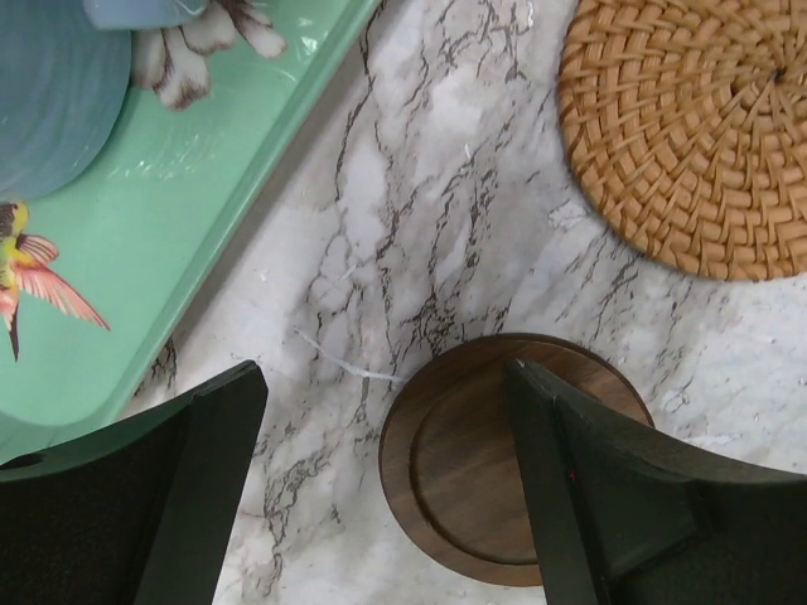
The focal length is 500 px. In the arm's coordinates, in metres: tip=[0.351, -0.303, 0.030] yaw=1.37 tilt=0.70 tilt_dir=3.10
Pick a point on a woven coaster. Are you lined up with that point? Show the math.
Woven coaster: pixel (685, 93)
Spot straight below the gripper: (391, 357)
Gap right in the picture ≈ 0.082 m
Gap up in the picture ≈ 0.078 m
Picture right, in the arm's axes = (cos(yaw), sin(yaw)) = (cos(1.37), sin(1.37)) = (0.199, 0.980)
Picture up, in the arm's axes = (-sin(yaw), cos(yaw)) = (-0.980, 0.199)
Move = gap right · picture right + gap up · picture up = 0.082 · (0.199, 0.980) + 0.078 · (-0.980, 0.199) = (-0.060, 0.096) m
Target = tip + move = (0.351, -0.303) + (-0.060, 0.096) = (0.291, -0.207) m
Length of the move = √((-0.060)² + 0.096²) = 0.113 m
Lined up (within 0.02 m)? 0.113 ≥ 0.02, so no
